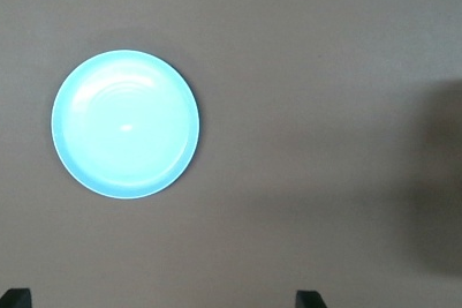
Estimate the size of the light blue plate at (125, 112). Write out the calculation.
Real size ≈ 18.6 cm
Edges: (125, 50), (125, 197)
Apparent size = 197 − 50 = 147 px
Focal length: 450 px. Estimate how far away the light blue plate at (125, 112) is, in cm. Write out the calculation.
Distance = focal length × real size / apparent size = 450 × 18.6 / 147 = 56.9 cm
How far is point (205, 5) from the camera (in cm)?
56.0
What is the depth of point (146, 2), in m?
0.561
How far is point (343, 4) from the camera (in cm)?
55.4
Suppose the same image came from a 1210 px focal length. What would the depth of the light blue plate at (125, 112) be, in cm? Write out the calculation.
Distance = focal length × real size / apparent size = 1210 × 18.6 / 147 = 153.1 cm
